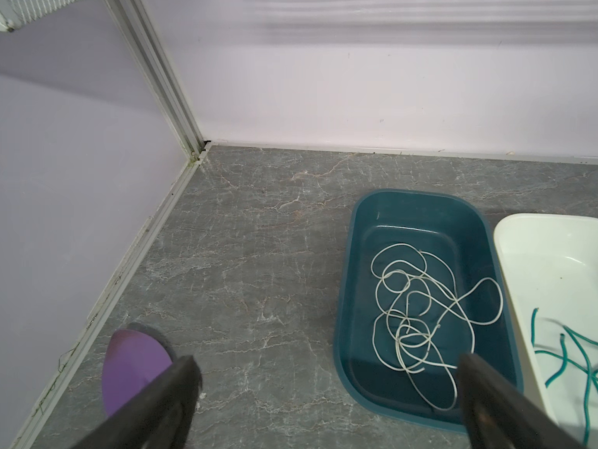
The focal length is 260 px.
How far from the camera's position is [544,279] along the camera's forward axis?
30.8 cm

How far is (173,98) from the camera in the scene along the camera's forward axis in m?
0.52

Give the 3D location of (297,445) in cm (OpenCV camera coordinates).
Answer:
(0.0, 20.3, 26.0)

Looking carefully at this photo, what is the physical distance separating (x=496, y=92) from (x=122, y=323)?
643 millimetres

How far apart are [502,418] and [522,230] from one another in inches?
13.14

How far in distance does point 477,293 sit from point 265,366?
25.8 cm

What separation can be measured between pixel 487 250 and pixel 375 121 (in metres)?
0.30

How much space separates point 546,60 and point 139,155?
26.44 inches

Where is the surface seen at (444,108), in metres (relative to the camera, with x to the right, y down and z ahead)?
(0.259, -0.192, 0.440)

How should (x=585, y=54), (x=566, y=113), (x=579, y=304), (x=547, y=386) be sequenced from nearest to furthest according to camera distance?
(x=547, y=386)
(x=579, y=304)
(x=585, y=54)
(x=566, y=113)

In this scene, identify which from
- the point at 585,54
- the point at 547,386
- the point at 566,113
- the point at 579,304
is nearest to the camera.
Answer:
the point at 547,386

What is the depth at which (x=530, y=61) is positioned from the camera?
0.36 metres

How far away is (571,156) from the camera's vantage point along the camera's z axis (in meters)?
0.44

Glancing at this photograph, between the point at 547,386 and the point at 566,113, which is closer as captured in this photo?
the point at 547,386

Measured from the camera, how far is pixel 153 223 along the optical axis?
0.52 metres

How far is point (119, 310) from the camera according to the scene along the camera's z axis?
37.4 cm

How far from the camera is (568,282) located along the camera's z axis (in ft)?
0.99

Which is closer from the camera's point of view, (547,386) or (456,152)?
(547,386)

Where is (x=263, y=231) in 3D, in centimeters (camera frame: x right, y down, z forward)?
(-5.3, 1.0, 41.8)

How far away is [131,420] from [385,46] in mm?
481

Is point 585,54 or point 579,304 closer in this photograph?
point 579,304

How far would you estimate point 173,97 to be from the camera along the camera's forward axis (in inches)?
20.27

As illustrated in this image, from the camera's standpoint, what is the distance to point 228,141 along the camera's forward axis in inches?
22.52
